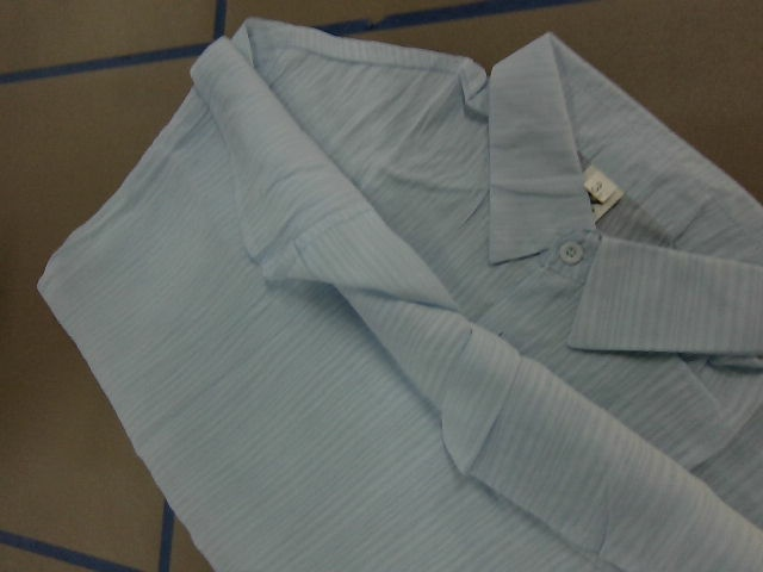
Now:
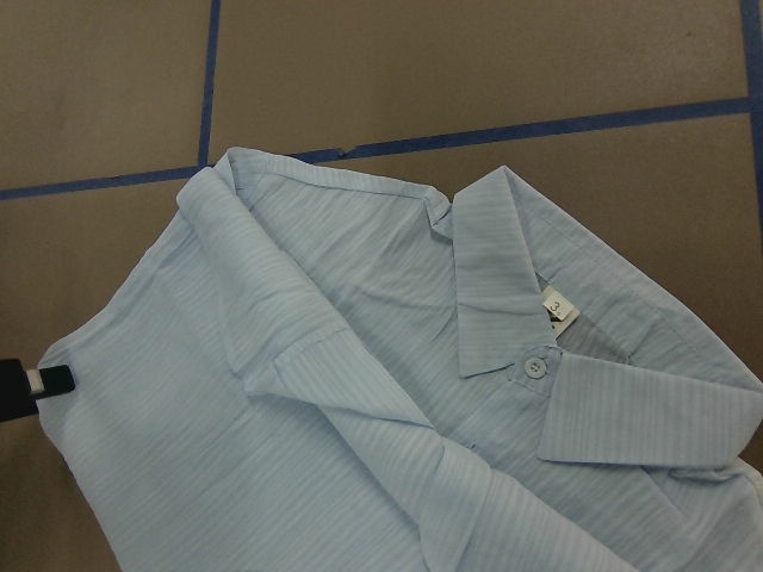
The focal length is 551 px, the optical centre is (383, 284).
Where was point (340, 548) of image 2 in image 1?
[358, 433]
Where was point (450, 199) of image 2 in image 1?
[487, 72]
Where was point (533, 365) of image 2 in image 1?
[569, 250]
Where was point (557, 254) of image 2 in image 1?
[602, 131]
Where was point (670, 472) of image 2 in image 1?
[709, 360]
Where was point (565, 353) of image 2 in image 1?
[605, 237]
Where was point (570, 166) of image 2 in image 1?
[622, 35]
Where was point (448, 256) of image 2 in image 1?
[483, 136]
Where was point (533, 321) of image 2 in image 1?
[571, 203]
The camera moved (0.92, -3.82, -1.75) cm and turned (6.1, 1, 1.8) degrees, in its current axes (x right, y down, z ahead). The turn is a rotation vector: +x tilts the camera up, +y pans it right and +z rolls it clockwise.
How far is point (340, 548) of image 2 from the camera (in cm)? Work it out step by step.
Same point in image 1: (358, 433)
Lens distortion: small
With the camera's turn undone = (358, 433) rotated by (-6.1, -1, -1.8) degrees = (353, 499)
Disparity in y = 499 - 548 = -49 px
Pixels from centre = 499 - 284 = 215 px
Depth = (focal length * move down - pixels from centre * move ahead) / disparity = (551 * (-3.82) - 215 * (-1.75)) / (-49) = (-2104.82 - (-376.25)) / (-49) = -1728.57 / (-49) = 35.3 cm
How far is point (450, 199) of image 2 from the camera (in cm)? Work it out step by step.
Same point in image 1: (487, 72)
Lens distortion: small
With the camera's turn undone = (487, 72) rotated by (-6.1, -1, -1.8) degrees = (468, 135)
Disparity in y = 135 - 199 = -64 px
Pixels from centre = 135 - 284 = -149 px
Depth = (focal length * move down - pixels from centre * move ahead) / disparity = (551 * (-3.82) - (-149) * (-1.75)) / (-64) = (-2104.82 - 260.75) / (-64) = -2365.57 / (-64) = 37.0 cm
